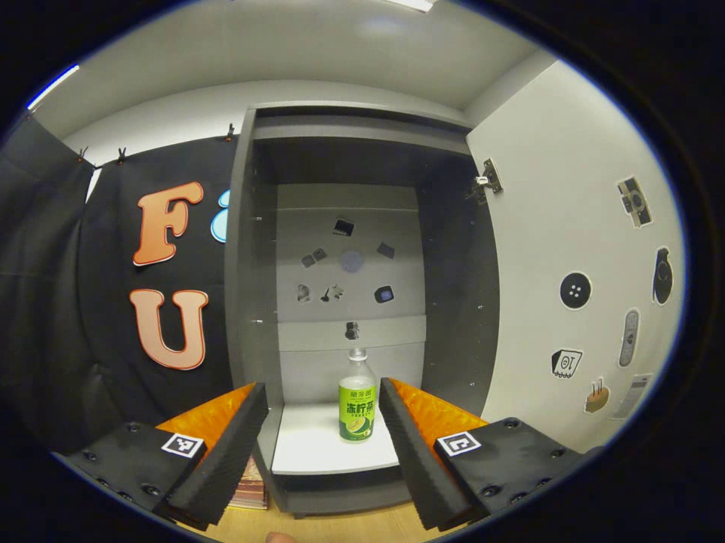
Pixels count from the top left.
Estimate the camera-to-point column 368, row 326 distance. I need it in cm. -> 56.8
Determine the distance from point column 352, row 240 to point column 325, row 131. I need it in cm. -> 32.5
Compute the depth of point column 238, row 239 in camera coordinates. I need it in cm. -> 24.2
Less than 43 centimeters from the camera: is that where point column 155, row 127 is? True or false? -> false
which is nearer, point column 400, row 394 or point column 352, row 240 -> point column 400, row 394
